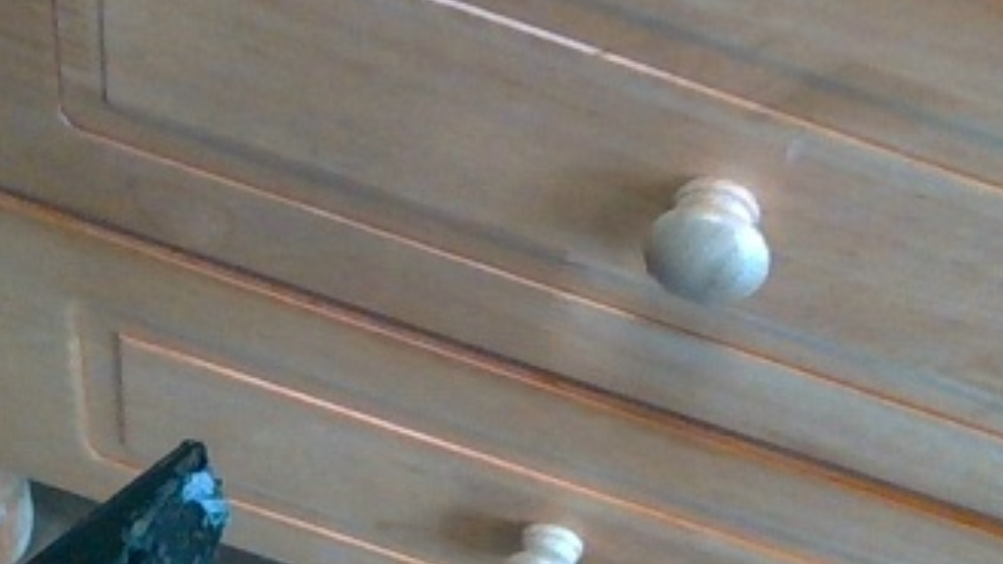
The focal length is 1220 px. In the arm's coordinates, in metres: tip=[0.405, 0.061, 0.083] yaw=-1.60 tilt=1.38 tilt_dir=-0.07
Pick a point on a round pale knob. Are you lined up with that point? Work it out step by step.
Round pale knob: at (708, 254)
Spot straight below the gripper: below the image
Gap right in the image ≈ 0.031 m
Gap up in the image ≈ 0.112 m
Image right, in the arm's axes = (cos(yaw), sin(yaw)) = (cos(-1.60), sin(-1.60)) = (-0.029, -1.000)
Image up, in the arm's axes = (-sin(yaw), cos(yaw)) = (1.000, -0.029)
Move = gap right · image right + gap up · image up = 0.031 · (-0.029, -1.000) + 0.112 · (1.000, -0.029) = (0.111, -0.034) m
Target = tip + move = (0.405, 0.061) + (0.111, -0.034) = (0.516, 0.027) m
Distance to move = √(0.111² + (-0.034)²) = 0.116 m
Lined up (within 0.02 m)? 0.116 ≥ 0.02, so no
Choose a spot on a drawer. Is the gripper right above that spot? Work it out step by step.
Drawer: at (391, 461)
Spot straight below the gripper: below the image
Gap right in the image ≈ -0.019 m
Gap up in the image ≈ 0.152 m
Image right, in the arm's axes = (cos(yaw), sin(yaw)) = (cos(-1.60), sin(-1.60)) = (-0.029, -1.000)
Image up, in the arm's axes = (-sin(yaw), cos(yaw)) = (1.000, -0.029)
Move = gap right · image right + gap up · image up = -0.019 · (-0.029, -1.000) + 0.152 · (1.000, -0.029) = (0.153, 0.015) m
Target = tip + move = (0.405, 0.061) + (0.153, 0.015) = (0.558, 0.076) m
Distance to move = √(0.153² + 0.015²) = 0.154 m
Lined up (within 0.02 m)? 0.154 ≥ 0.02, so no
